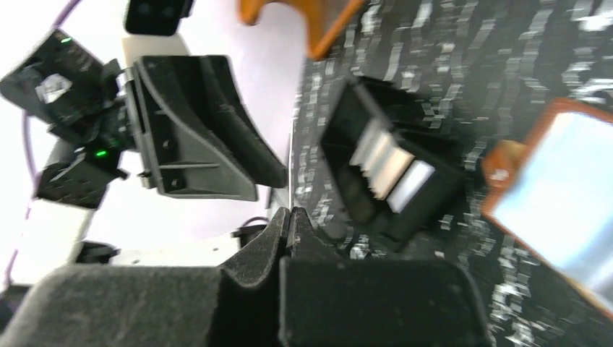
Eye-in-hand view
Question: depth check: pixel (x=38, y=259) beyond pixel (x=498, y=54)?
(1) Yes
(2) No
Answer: (1)

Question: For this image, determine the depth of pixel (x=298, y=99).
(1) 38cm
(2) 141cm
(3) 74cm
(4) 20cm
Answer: (3)

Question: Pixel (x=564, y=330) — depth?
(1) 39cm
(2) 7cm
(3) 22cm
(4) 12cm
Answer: (3)

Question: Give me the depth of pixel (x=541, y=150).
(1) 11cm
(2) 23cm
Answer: (2)

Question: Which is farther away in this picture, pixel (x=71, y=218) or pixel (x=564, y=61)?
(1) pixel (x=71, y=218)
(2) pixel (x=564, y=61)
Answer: (1)

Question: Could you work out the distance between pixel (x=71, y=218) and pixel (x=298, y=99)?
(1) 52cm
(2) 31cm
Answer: (1)

